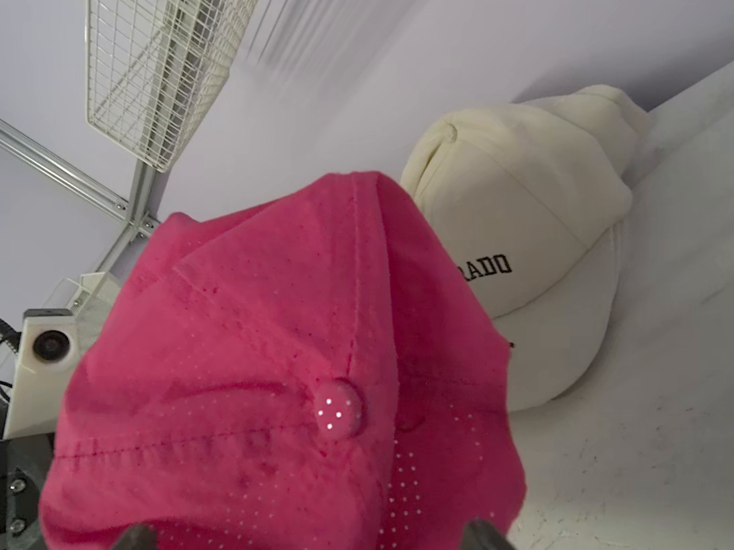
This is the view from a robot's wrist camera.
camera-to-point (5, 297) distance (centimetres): 70.6
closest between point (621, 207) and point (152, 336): point (152, 336)
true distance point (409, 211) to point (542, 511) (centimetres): 22.5
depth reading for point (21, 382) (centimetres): 26.4
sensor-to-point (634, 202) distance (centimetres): 37.3
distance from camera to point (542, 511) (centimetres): 29.7
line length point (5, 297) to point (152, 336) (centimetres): 79.7
